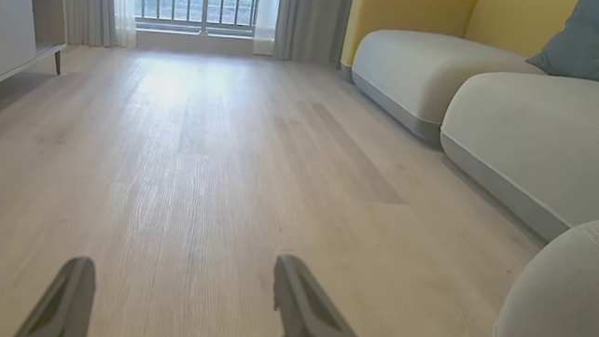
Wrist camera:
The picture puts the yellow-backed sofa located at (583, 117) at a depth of 1.29 m.
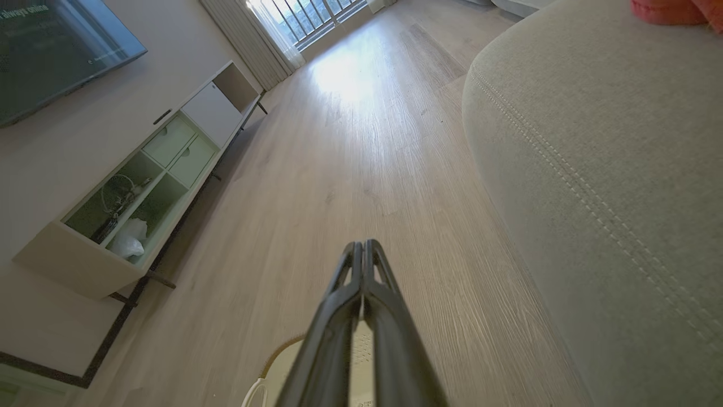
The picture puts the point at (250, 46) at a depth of 3.11 m.
